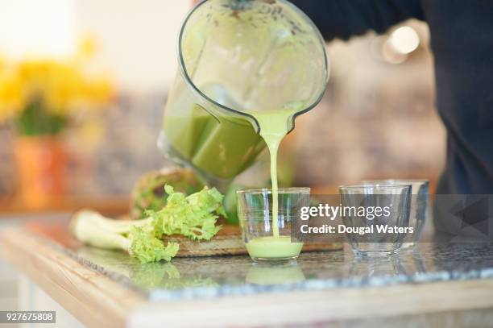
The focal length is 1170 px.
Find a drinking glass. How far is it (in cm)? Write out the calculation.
Position in the image: (263, 226)
Edges: (270, 259), (271, 190)
Size in pixels = √((271 - 270)² + (259 - 190)²) = 69 px
True size ≈ 8.1 cm
Distance from the camera = focal length × true size / size in pixels = 1170 × 8.1 / 69 = 137.3 cm
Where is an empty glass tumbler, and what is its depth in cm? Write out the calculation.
Position in the image: (375, 217)
Edges: (374, 184), (378, 255)
Size in pixels = √((378 - 374)² + (255 - 184)²) = 71 px
True size ≈ 8.1 cm
Distance from the camera = focal length × true size / size in pixels = 1170 × 8.1 / 71 = 133.5 cm
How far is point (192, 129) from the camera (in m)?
1.572
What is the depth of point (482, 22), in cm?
165.5
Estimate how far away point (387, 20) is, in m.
1.906
